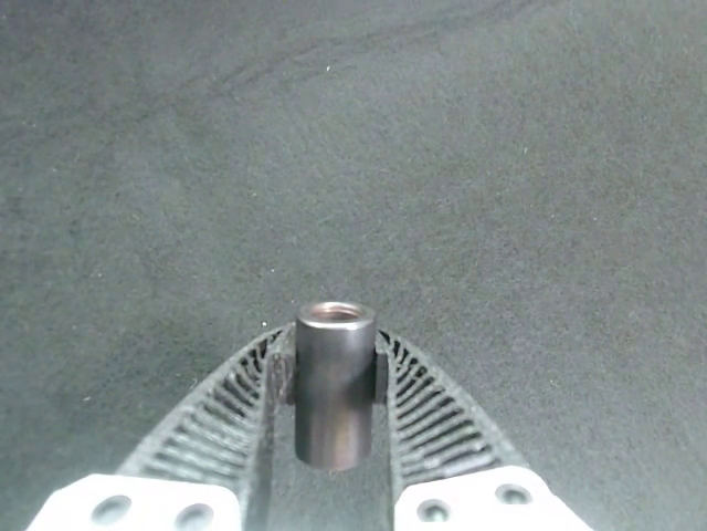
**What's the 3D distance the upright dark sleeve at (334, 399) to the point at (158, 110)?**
around 146 mm

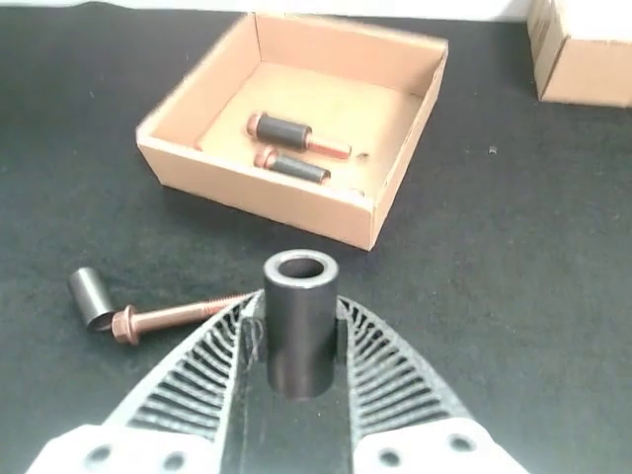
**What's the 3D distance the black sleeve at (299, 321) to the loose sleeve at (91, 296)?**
around 175 mm

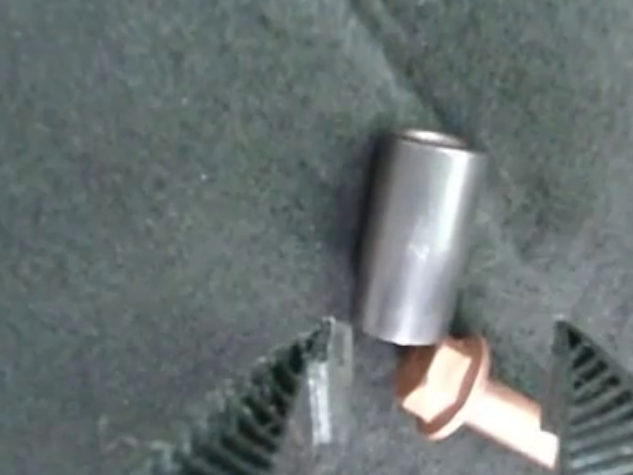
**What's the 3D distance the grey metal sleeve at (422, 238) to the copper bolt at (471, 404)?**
around 35 mm

